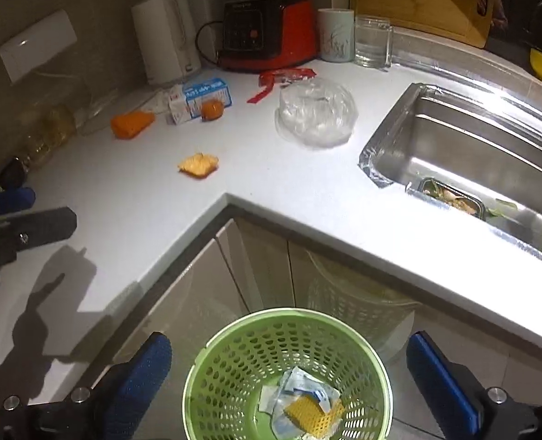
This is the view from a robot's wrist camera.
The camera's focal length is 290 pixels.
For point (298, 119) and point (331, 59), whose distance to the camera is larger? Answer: Point (331, 59) is further.
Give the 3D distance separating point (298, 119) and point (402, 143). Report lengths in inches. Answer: They're about 9.8 inches apart.
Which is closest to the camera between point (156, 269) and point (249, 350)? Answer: Point (156, 269), it seems.
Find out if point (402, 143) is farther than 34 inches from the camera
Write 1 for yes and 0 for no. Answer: 0
